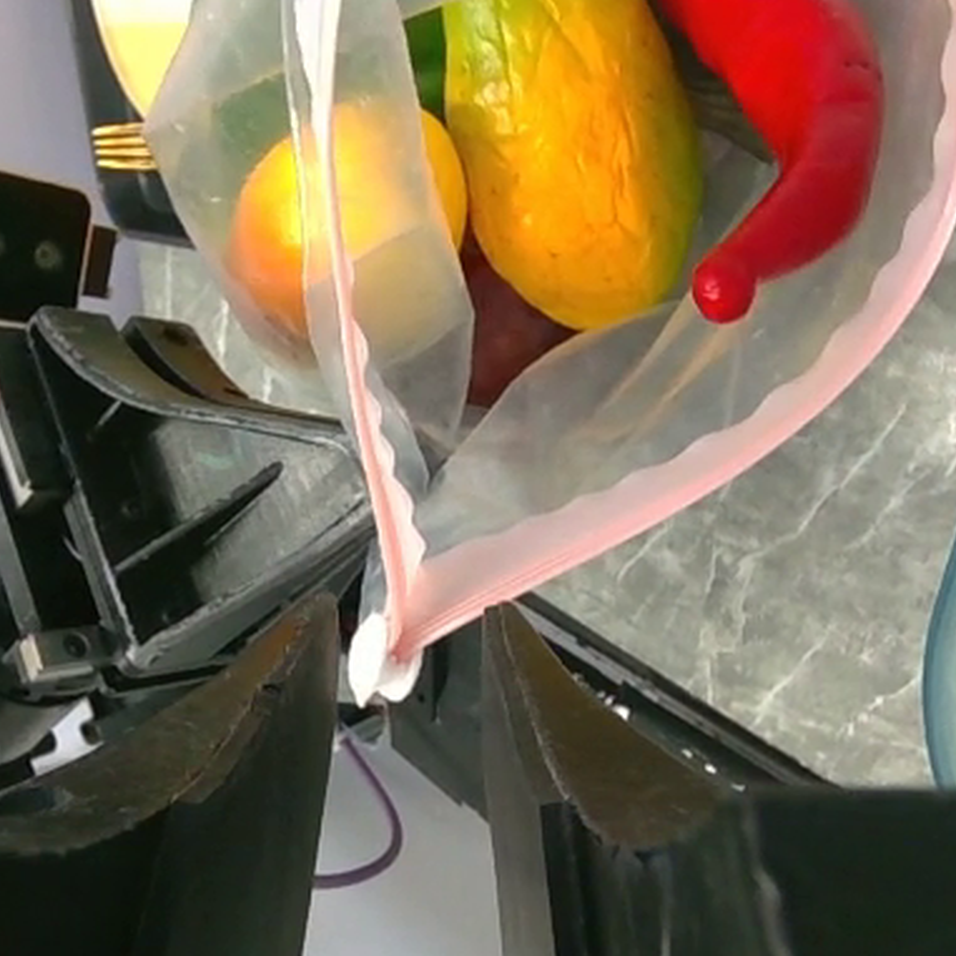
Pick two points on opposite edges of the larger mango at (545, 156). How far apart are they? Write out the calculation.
Actual size ≈ 5.8 cm
Endpoints: (467, 185), (688, 104)
Apparent size = √((688 − 467)² + (185 − 104)²) = 235 px
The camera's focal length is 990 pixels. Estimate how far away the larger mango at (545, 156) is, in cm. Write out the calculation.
Depth = focal length × actual size / apparent size = 990 × 5.8 / 235 = 24.4 cm
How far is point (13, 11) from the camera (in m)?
0.612
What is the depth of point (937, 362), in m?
0.258
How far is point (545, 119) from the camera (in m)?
0.230
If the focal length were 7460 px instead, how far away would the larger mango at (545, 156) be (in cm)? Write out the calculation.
Depth = focal length × actual size / apparent size = 7460 × 5.8 / 235 = 184.1 cm
